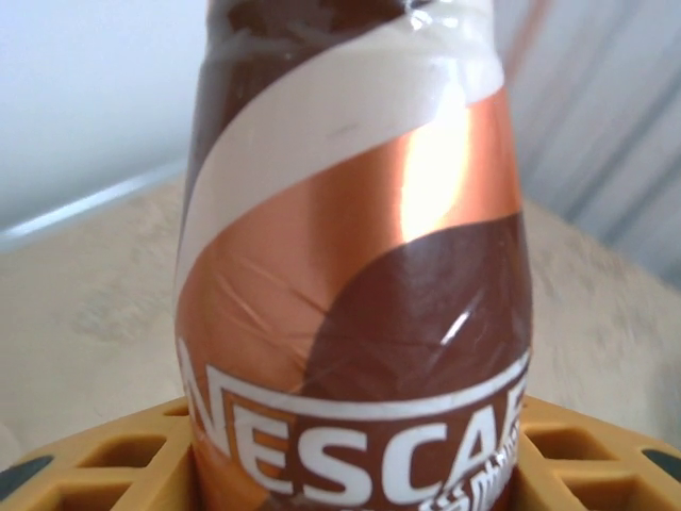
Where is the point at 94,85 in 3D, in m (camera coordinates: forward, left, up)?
(0.539, 0.318, 0.219)

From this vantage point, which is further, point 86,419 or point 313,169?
point 86,419

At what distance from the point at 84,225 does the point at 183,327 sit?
1.826ft

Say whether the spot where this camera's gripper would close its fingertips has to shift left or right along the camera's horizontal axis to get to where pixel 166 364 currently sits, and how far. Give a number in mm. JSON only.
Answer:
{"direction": "left", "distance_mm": 176}

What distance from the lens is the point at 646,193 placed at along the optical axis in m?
0.654

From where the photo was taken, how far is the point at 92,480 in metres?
0.058

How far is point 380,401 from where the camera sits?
0.166ft

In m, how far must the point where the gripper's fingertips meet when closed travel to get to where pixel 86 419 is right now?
0.387

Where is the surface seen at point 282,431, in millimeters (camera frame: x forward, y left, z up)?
(53, 7, -23)

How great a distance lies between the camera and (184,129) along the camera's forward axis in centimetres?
68.3

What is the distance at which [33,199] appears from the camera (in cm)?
56.9

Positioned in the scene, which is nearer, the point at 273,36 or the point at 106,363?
the point at 273,36

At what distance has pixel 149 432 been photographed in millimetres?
72

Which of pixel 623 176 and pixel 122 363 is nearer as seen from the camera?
pixel 122 363

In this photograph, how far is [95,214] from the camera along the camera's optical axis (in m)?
0.539

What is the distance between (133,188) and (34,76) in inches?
6.66

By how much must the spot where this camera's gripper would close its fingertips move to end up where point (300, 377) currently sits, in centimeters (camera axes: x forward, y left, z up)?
(-4.2, 0.5, 1.9)

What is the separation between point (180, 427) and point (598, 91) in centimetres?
76.1

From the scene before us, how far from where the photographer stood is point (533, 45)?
0.663 meters

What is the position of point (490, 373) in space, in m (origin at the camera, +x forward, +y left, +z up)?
(0.054, -0.020, -0.016)

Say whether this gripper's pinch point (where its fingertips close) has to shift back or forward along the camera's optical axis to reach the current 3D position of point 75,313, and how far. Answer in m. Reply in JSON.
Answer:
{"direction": "forward", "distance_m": 0.352}

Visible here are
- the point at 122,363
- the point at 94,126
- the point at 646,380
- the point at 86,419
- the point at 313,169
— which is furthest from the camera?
the point at 94,126

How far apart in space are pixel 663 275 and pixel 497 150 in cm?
83.2

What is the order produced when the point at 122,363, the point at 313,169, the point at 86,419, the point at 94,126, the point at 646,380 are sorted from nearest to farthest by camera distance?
the point at 313,169, the point at 86,419, the point at 122,363, the point at 646,380, the point at 94,126

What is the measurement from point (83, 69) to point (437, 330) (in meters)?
0.621

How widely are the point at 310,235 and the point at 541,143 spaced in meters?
0.793

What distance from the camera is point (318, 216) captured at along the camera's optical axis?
51 mm
